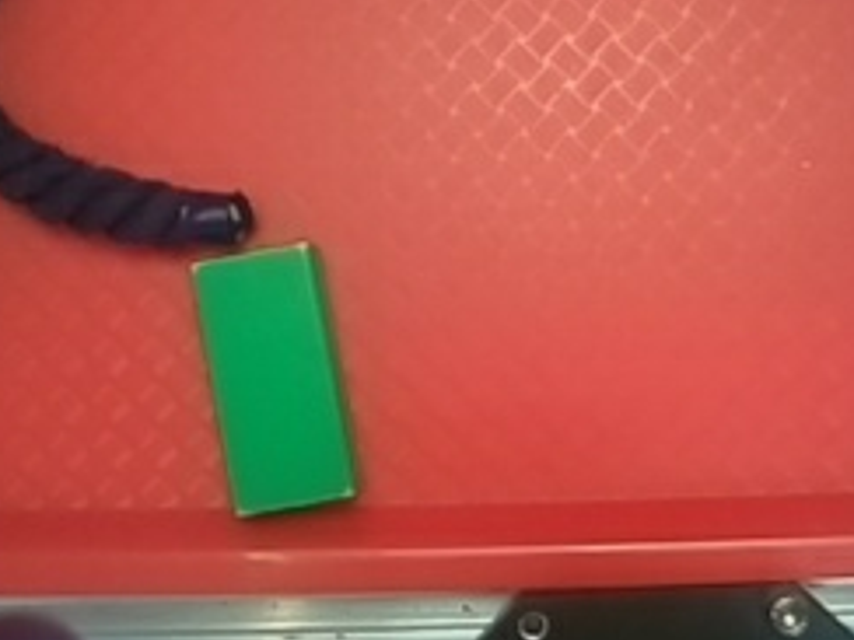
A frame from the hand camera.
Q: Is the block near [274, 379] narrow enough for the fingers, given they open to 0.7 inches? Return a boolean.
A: False
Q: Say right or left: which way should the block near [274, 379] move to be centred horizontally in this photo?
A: Right.
